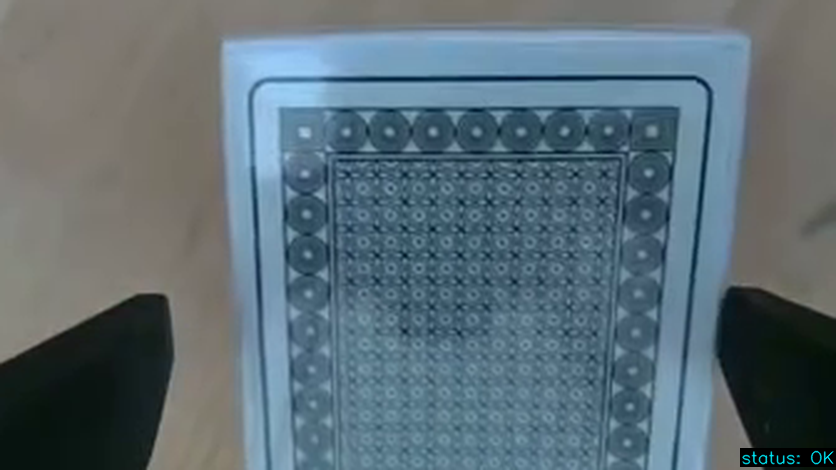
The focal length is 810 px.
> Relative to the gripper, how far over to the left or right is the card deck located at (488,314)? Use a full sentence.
For the fingers to line up with the card deck located at (488,314), the hand should shift 0.7 centimeters to the right.
